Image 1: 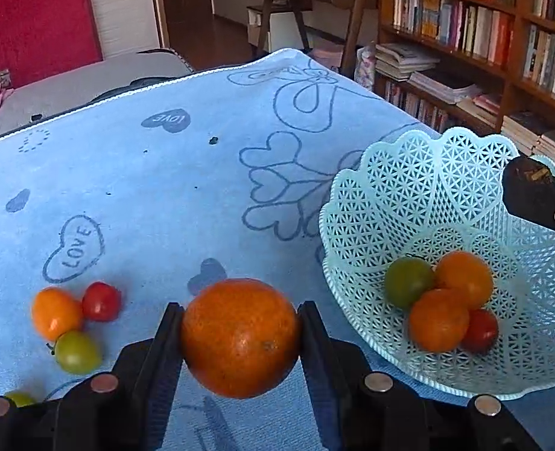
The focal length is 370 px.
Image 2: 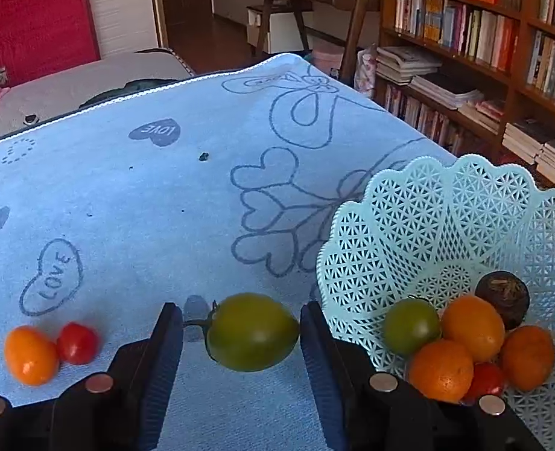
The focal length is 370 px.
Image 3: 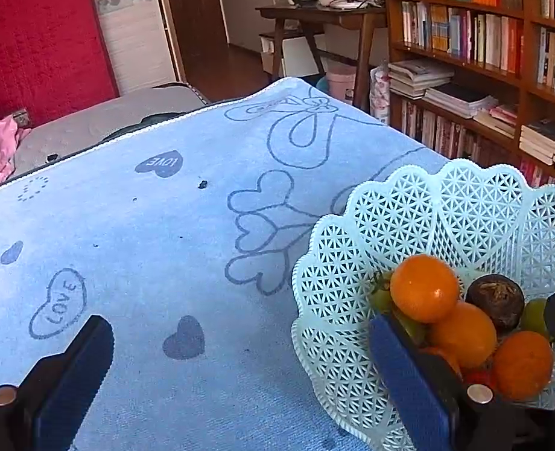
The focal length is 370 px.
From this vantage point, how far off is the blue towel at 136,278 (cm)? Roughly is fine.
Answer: 29 cm
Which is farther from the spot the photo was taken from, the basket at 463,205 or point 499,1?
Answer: Point 499,1
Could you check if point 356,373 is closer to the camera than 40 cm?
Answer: Yes
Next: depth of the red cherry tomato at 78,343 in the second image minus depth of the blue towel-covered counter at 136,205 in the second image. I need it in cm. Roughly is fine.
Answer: -13 cm
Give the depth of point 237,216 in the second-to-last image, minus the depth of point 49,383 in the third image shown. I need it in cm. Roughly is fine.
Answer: 24 cm
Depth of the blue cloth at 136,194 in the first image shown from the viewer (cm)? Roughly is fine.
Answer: 34 cm
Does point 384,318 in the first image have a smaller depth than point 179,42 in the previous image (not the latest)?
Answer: Yes
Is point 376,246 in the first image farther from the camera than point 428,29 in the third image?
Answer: No
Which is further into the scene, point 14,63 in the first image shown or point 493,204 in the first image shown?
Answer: Point 14,63 in the first image shown
